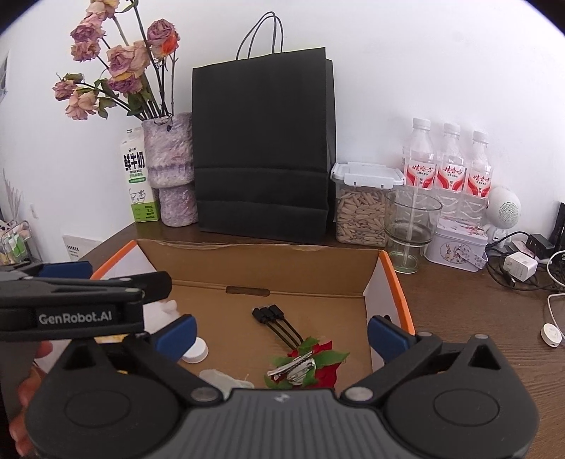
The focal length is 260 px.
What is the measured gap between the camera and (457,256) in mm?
362

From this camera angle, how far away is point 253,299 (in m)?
0.33

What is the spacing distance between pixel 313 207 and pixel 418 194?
174 millimetres

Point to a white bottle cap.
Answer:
[195, 351]

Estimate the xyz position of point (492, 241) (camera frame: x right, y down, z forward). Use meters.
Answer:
(0.415, -0.027, 0.401)

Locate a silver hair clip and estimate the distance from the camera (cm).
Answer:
(303,364), 19.8 cm

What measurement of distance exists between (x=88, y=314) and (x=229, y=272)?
0.25m

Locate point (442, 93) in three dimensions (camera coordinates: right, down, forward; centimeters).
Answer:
(29.6, -30.1, 35.1)

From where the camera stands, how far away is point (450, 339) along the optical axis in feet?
0.81

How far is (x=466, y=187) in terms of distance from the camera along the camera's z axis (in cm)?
38.4

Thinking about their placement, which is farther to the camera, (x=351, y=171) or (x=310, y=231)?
(x=310, y=231)

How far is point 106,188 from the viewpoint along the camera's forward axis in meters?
0.71

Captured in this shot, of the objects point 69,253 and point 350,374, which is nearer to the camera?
point 350,374

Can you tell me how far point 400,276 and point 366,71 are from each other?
37.0cm

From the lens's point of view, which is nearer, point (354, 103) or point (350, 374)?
point (350, 374)

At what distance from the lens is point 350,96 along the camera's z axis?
413mm

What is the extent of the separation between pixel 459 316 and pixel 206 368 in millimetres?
305

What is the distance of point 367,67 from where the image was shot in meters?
0.38

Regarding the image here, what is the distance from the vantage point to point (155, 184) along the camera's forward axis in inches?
18.88
